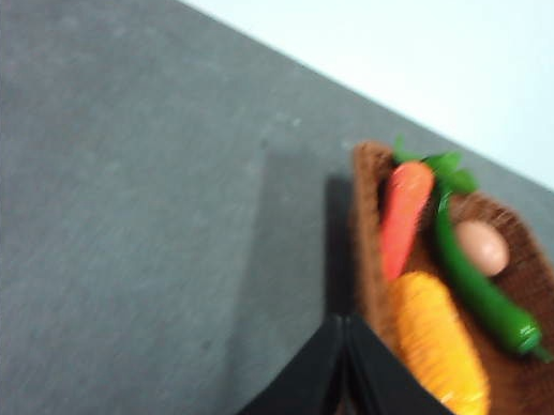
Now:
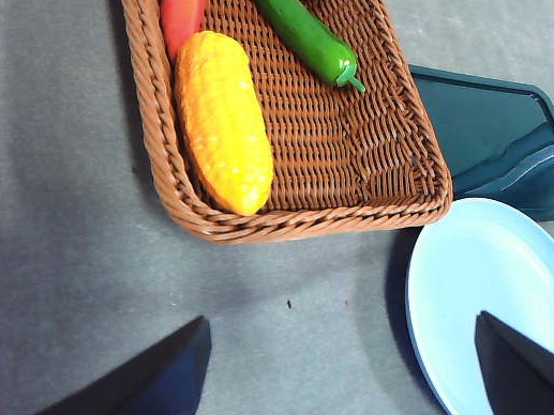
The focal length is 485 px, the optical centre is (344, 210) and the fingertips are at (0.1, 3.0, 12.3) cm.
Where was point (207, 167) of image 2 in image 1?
[425, 379]
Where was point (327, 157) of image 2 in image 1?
out of view
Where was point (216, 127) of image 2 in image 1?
[435, 345]
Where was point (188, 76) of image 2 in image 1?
[400, 302]
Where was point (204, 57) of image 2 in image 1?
[417, 290]
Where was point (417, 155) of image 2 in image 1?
out of view
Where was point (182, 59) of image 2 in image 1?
[394, 289]
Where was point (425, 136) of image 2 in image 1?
out of view
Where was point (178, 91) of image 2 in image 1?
[392, 312]
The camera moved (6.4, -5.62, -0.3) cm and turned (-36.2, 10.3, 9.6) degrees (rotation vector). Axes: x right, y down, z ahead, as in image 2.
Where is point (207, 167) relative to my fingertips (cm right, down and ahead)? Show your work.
In image 1: (425, 379)
Lens distortion: small
Corrected for the turn = (425, 379) rotated by (36.2, -10.3, -9.6) degrees = (334, 54)
Disparity in x = 334 − 207 = 127 px
Pixels from centre = 334 − 344 = -10 px
Depth = (focal length × move right − pixels from centre × move ahead) ÷ disparity = (485 × 6.4 − (-10) × (-0.3)) ÷ 127 = (3104 − 3) ÷ 127 = 3101 ÷ 127 = 24.4 cm
Right of the camera = (x − centre x) × depth ÷ focal length = (207 − 344) × 24.4 ÷ 485 = -6.9 cm
Down from the camera = (y − centre y) × depth ÷ focal length = (167 − 210) × 24.4 ÷ 485 = -2.2 cm
Offset = (right, down, depth) − fingertips = (-6.9, -2.2, 24.4) − (0.1, 3.0, 12.3) = (-7.0, -5.2, 12.1) cm
Would the fingertips close on that exact spot? no
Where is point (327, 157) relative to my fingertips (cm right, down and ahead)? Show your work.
In image 1: out of view, so can't triangulate
Depth by eye ≈ 36.6 cm
Right of the camera = (x − centre x) × depth ÷ focal length = (327 − 344) × 36.6 ÷ 485 = -1.3 cm
Down from the camera = (y − centre y) × depth ÷ focal length = (157 − 210) × 36.6 ÷ 485 = -4.0 cm
Offset = (right, down, depth) − fingertips = (-1.3, -4.0, 36.6) − (0.1, 3.0, 12.3) = (-1.4, -7.0, 24.3) cm
Would the fingertips close on that exact spot? no
